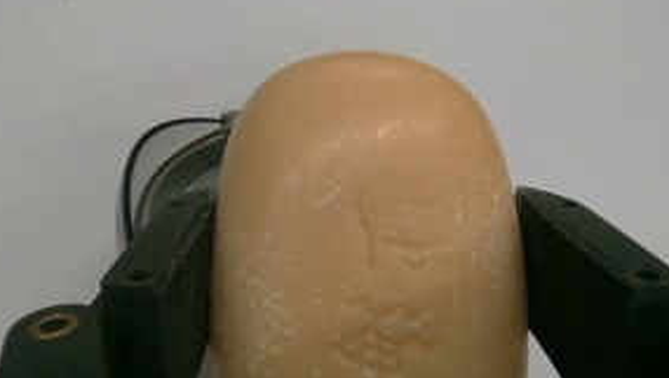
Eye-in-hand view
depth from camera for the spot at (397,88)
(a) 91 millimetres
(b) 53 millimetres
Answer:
a
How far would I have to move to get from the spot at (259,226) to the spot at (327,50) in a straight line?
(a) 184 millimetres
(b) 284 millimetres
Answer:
a
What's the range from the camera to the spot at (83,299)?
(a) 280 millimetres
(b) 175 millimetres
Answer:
b
